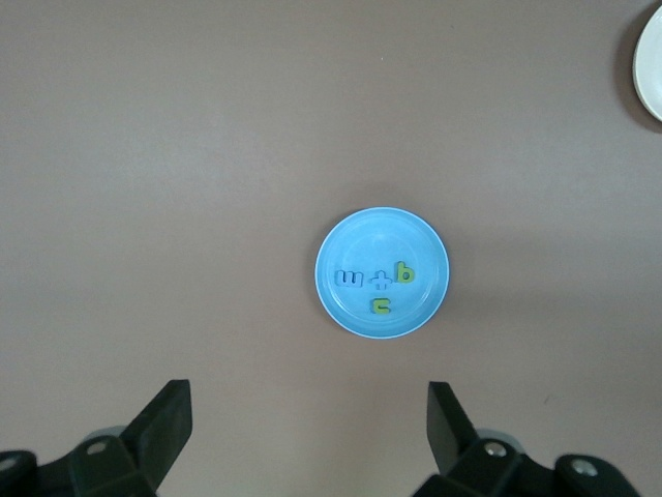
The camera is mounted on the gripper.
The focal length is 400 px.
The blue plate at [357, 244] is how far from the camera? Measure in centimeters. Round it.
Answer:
61 cm.
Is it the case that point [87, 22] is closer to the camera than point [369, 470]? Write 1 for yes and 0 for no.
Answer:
1
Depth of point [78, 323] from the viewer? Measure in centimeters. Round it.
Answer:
63 cm.
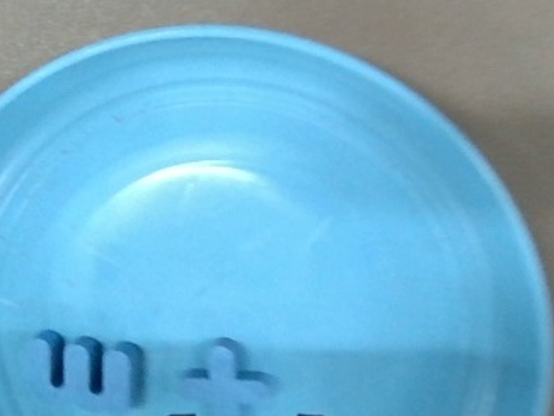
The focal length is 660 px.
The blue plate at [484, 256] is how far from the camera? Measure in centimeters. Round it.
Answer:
20 cm.
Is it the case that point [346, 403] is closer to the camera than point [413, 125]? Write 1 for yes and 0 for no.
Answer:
0
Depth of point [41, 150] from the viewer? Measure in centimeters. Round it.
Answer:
21 cm.
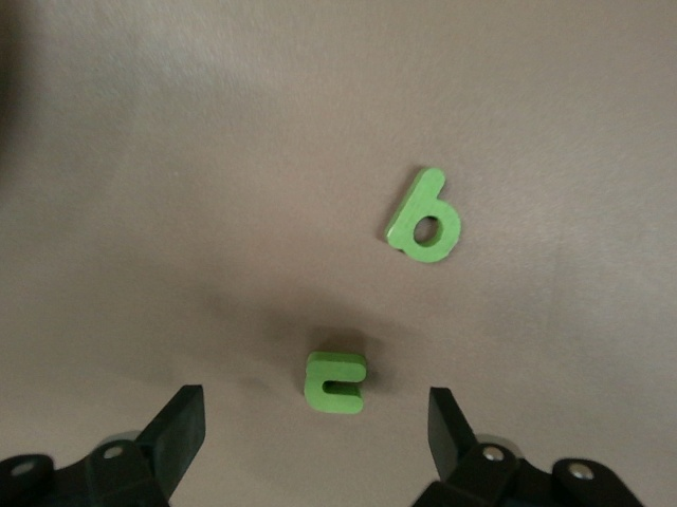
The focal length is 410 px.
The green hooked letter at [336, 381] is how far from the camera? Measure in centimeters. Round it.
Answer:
17 cm.
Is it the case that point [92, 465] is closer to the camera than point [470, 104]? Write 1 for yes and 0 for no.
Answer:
1
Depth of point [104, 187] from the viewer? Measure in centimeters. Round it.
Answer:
15 cm.
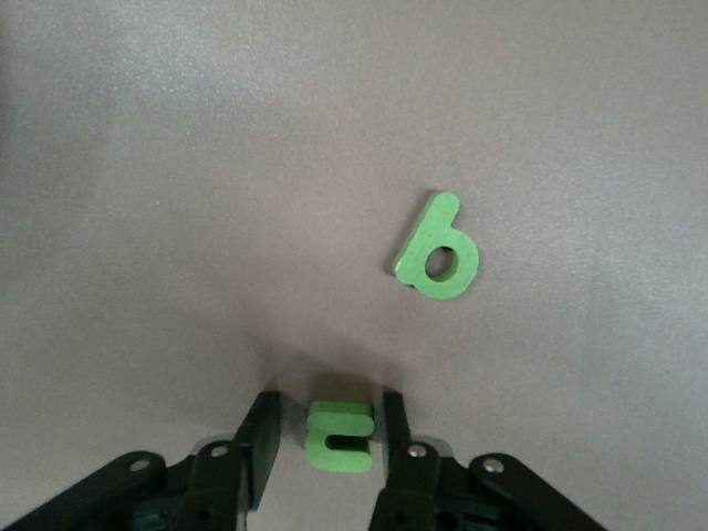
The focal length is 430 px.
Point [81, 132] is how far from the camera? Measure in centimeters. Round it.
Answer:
14 cm.
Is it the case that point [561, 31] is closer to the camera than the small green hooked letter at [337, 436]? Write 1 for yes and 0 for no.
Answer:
1
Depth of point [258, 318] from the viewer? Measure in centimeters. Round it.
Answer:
15 cm.
